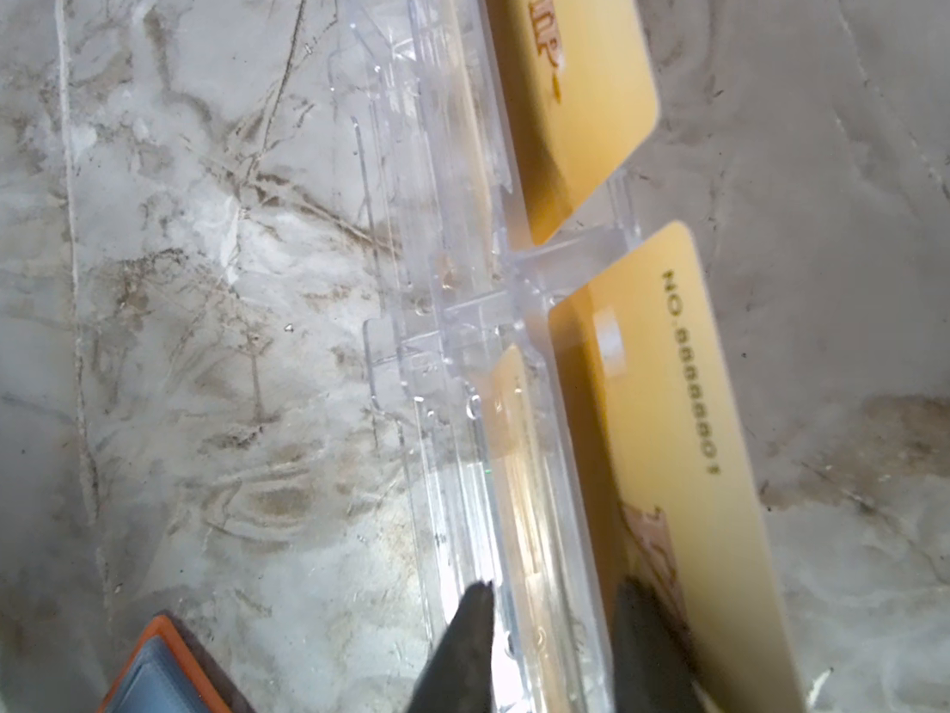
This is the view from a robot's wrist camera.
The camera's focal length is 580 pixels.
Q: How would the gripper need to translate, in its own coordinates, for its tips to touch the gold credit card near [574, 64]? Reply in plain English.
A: 0.2 inches right, 3.0 inches up and 1.4 inches forward to get there.
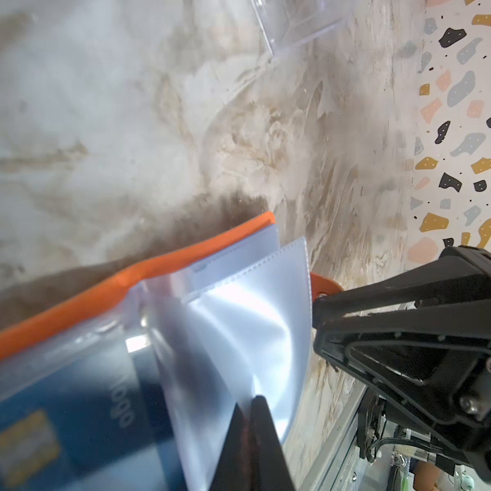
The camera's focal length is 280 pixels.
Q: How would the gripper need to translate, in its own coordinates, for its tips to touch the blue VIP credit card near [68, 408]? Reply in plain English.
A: 1.5 inches left, 1.4 inches up and 0.9 inches back to get there.
